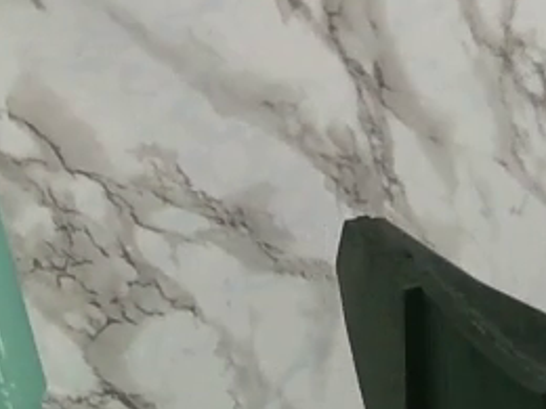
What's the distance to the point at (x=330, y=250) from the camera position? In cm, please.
41.6cm or so.
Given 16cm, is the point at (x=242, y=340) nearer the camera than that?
no
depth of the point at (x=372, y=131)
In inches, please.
Roughly 16.7in from the viewpoint.
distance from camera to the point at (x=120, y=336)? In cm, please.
Roughly 35.7cm.
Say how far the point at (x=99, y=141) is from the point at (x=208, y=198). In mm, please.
The distance is about 59mm.
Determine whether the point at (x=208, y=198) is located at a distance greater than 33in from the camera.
no
